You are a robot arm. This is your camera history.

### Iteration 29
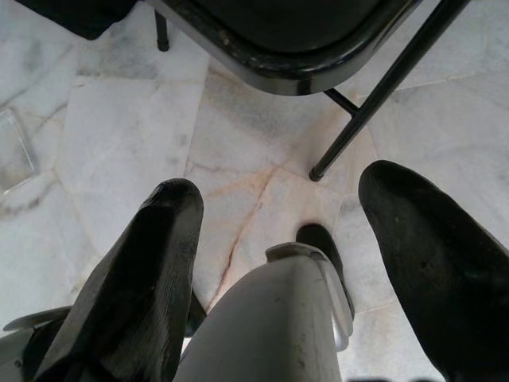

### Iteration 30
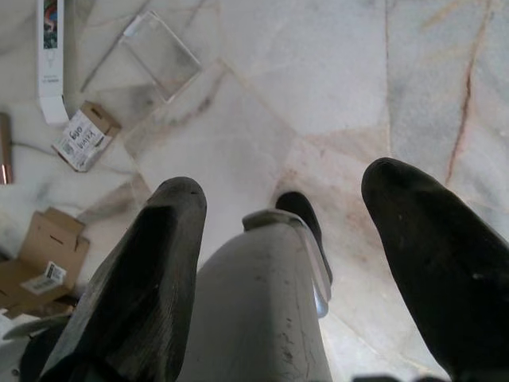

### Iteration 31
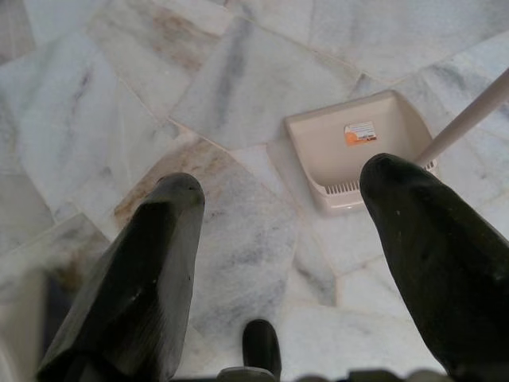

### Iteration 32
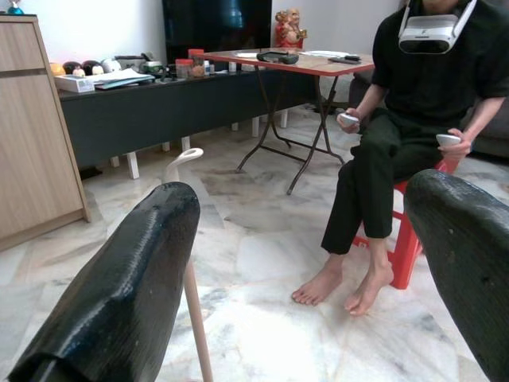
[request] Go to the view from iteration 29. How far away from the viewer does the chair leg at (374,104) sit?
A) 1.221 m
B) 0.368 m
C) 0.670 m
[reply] B) 0.368 m
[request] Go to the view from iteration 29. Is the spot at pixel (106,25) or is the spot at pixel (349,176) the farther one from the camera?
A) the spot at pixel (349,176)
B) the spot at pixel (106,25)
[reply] B) the spot at pixel (106,25)
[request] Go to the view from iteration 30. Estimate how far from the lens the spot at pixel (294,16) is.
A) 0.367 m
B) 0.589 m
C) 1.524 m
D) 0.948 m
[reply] B) 0.589 m
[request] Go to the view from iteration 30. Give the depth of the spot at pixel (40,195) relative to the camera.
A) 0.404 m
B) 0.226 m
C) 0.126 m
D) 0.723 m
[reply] D) 0.723 m
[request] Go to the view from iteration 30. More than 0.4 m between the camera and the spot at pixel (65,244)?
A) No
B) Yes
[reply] B) Yes
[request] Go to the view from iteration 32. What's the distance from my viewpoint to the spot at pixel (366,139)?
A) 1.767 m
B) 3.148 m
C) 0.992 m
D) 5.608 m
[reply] C) 0.992 m
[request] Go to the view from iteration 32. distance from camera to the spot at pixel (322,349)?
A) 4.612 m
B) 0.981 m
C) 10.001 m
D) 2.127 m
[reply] B) 0.981 m
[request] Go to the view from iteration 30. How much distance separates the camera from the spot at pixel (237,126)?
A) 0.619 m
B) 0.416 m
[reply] A) 0.619 m
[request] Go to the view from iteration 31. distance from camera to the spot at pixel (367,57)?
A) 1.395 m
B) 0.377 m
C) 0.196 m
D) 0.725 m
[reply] D) 0.725 m
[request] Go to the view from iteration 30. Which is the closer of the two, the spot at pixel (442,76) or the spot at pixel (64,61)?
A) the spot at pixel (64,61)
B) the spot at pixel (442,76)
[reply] B) the spot at pixel (442,76)
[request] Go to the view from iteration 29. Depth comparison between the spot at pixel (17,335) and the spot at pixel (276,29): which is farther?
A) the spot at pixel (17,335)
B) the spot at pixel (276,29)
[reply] A) the spot at pixel (17,335)
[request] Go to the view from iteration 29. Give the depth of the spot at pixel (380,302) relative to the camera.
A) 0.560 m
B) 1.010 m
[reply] A) 0.560 m
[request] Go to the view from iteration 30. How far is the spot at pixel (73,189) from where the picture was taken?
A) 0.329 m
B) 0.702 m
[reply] B) 0.702 m
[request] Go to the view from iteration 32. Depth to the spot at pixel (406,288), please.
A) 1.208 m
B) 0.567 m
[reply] A) 1.208 m
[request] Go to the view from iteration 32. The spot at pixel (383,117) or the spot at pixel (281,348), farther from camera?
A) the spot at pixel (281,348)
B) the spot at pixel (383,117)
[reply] B) the spot at pixel (383,117)
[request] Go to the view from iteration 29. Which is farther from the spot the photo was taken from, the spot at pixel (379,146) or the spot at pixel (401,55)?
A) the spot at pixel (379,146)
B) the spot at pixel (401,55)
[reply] A) the spot at pixel (379,146)
